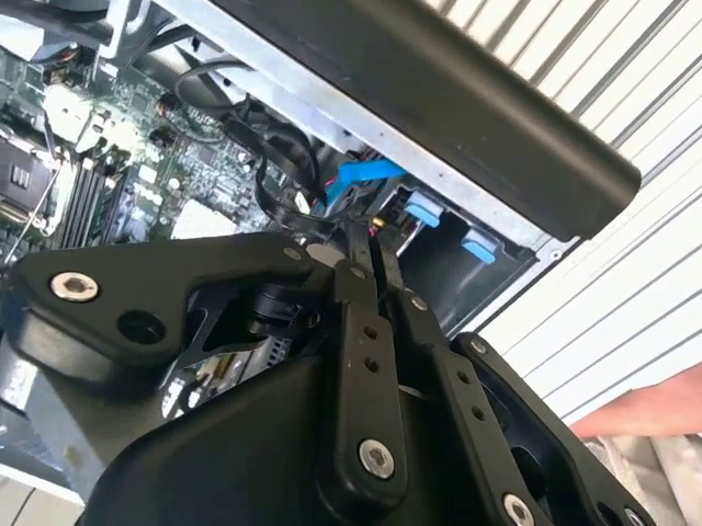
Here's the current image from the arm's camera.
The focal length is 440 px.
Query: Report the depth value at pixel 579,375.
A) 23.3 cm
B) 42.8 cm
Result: B) 42.8 cm
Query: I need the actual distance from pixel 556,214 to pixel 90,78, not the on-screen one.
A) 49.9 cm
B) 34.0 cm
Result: B) 34.0 cm
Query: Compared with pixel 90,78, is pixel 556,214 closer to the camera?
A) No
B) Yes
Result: B) Yes
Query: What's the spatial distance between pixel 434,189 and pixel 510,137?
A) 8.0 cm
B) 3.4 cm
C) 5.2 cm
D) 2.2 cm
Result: B) 3.4 cm
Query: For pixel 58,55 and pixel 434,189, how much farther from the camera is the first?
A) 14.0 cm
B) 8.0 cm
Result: A) 14.0 cm
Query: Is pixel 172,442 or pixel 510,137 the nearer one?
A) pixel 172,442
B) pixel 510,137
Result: A) pixel 172,442
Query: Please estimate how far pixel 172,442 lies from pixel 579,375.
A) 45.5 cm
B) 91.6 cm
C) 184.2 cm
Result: A) 45.5 cm
